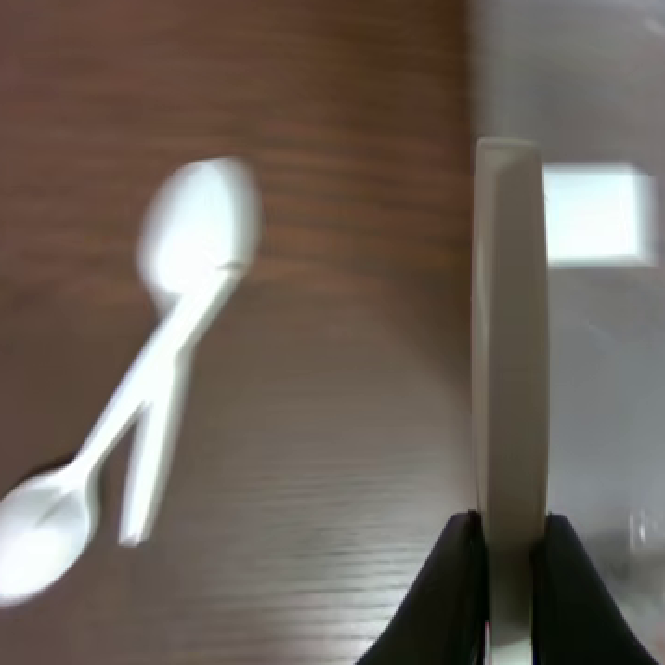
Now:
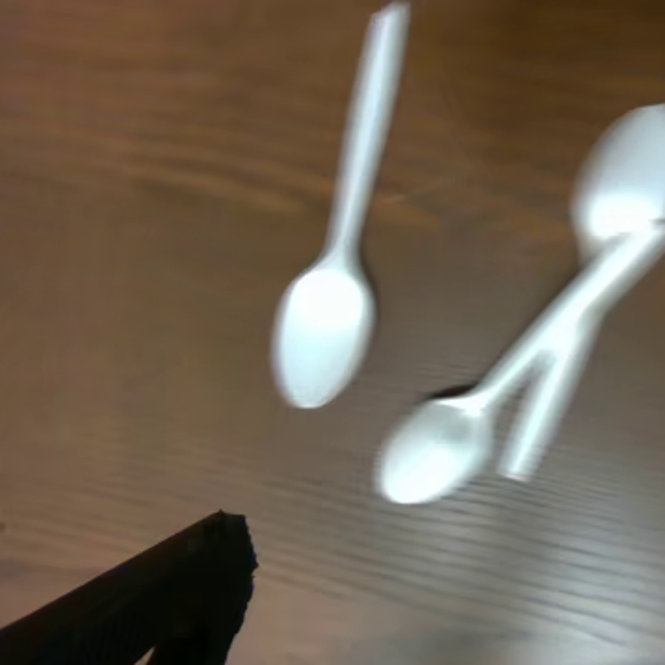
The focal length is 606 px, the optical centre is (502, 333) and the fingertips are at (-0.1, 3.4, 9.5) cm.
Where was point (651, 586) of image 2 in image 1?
[310, 613]
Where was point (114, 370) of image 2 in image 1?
out of view
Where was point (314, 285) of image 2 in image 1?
out of view
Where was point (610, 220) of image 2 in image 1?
[178, 271]
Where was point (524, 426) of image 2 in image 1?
[134, 483]
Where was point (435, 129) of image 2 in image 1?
out of view
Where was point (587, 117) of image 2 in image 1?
[138, 177]
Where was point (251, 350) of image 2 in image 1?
out of view
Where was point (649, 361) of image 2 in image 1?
[250, 393]
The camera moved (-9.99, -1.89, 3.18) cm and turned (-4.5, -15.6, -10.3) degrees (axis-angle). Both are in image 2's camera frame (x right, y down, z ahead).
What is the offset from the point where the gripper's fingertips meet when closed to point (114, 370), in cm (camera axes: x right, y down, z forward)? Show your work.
Same point in image 1: out of view, so can't triangulate
Depth ≈ 28.1 cm
Right of the camera ≈ -18.2 cm
Down from the camera ≈ 1.8 cm
Offset = (right, down, depth) - fingertips = (-18.2, 1.8, 28.1) - (-0.1, 3.4, 9.5) = (-18.1, -1.6, 18.6) cm
Between the fingers? no
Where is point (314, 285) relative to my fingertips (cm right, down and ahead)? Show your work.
Same point in image 1: out of view, so can't triangulate
Depth ≈ 25.7 cm
Right of the camera = (x - centre x) × depth / focal length = (314 - 502) × 25.7 / 606 = -8.0 cm
Down from the camera = (y - centre y) × depth / focal length = (285 - 333) × 25.7 / 606 = -2.0 cm
Offset = (right, down, depth) - fingertips = (-8.0, -2.0, 25.7) - (-0.1, 3.4, 9.5) = (-7.9, -5.4, 16.2) cm
Between the fingers? no
